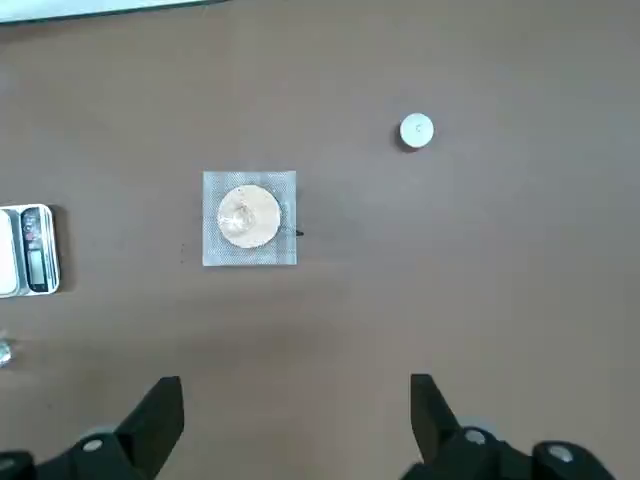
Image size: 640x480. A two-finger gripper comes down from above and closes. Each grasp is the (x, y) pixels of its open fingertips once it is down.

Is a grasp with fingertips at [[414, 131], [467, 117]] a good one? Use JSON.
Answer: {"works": false, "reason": "finger_hits_object"}

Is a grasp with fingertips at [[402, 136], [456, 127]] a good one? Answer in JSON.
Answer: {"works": false, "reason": "finger_hits_object"}

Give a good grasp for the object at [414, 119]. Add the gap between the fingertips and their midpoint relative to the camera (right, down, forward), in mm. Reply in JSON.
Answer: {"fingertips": [[396, 120], [429, 149]], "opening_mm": 71, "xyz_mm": [148, -172, 623]}

